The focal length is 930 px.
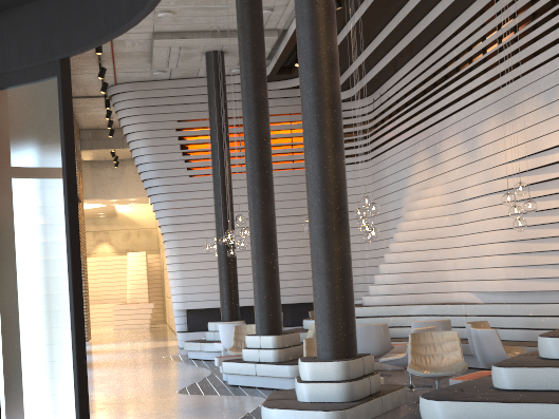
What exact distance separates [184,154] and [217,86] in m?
3.43

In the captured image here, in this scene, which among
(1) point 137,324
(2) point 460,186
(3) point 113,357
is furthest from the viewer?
(1) point 137,324

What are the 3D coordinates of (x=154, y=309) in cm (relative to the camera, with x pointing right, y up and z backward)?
(-533, -430, -3954)

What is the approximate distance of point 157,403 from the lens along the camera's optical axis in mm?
11516

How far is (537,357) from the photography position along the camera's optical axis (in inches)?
284

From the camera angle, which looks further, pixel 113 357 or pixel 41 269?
pixel 113 357

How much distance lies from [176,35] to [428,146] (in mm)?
5050

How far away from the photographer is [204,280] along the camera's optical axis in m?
21.3

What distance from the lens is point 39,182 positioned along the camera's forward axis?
406 centimetres

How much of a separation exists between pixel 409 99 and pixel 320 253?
9.80m

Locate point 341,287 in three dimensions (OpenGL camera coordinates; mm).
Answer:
(560, -706, -8374)

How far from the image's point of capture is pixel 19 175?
4.12 metres

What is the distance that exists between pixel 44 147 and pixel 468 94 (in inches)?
448

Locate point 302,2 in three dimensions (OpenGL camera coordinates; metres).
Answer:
(0.21, 1.88, -8.60)

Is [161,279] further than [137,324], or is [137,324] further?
[161,279]

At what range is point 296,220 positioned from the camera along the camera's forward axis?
2110cm

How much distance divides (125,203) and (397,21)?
69.8ft

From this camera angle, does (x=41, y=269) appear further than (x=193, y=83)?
No

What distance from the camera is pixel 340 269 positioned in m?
8.39

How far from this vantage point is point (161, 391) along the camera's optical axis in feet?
42.3

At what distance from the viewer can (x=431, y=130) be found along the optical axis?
53.0 ft

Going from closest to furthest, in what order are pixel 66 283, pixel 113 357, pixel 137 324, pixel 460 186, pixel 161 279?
pixel 66 283 < pixel 460 186 < pixel 113 357 < pixel 137 324 < pixel 161 279

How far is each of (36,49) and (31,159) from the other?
18.9 inches
